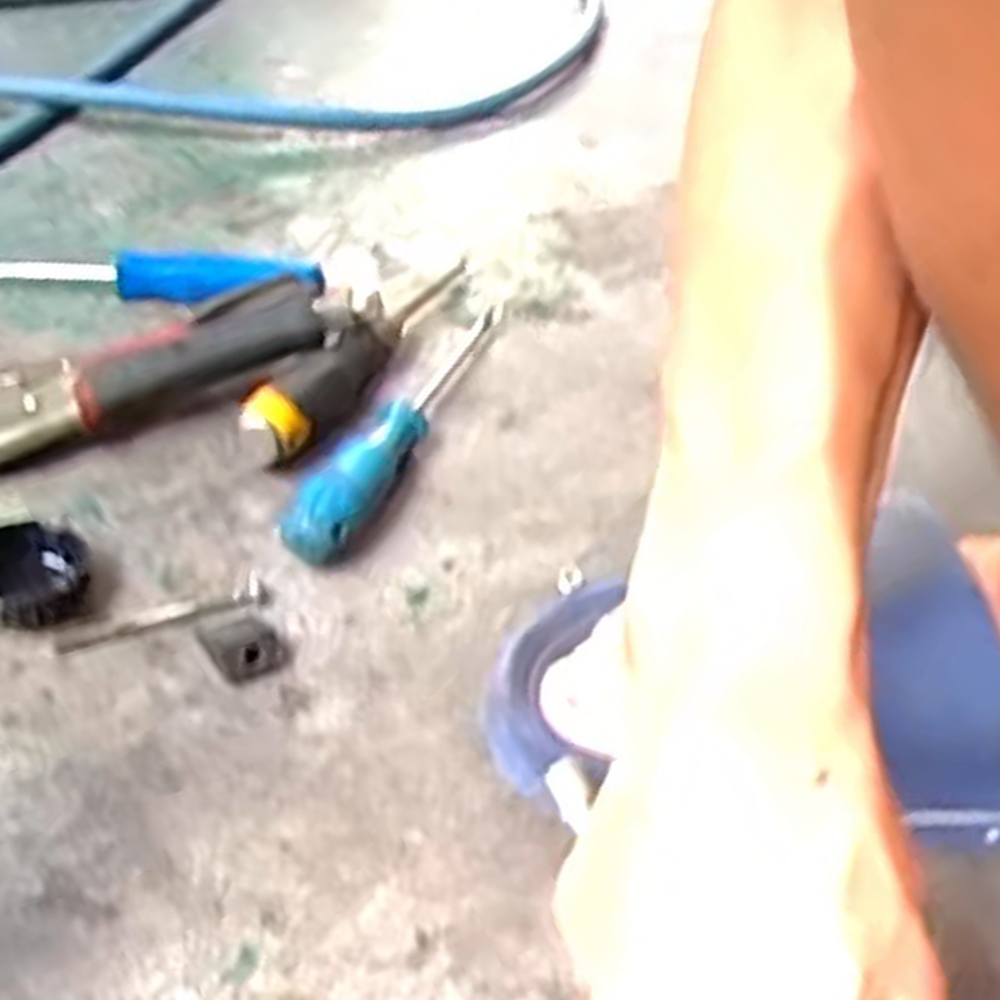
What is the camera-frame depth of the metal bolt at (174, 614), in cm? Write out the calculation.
Opposite edges: (54, 639), (265, 588)
Real size across the view ≈ 8.0 cm
Apparent size = √((265 − 54)² + (639 − 588)²) = 217 px
Focal length ≈ 1260 px
Distance = focal length × real size / apparent size = 1260 × 8.0 / 217 = 46.5 cm
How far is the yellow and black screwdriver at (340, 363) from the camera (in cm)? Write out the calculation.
Opposite edges: (245, 448), (465, 269)
Real size across the view ≈ 13.4 cm
Apparent size = √((465 − 245)² + (448 − 269)²) = 284 px
Distance = focal length × real size / apparent size = 1260 × 13.4 / 284 = 59.5 cm
